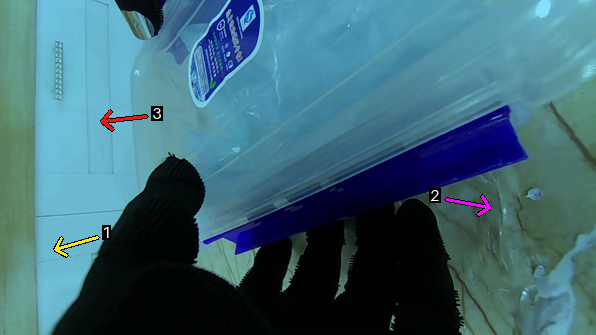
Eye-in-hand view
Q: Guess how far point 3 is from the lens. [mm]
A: 339 millimetres
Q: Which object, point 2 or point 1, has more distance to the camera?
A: point 1
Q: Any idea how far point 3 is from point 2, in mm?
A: 419 millimetres
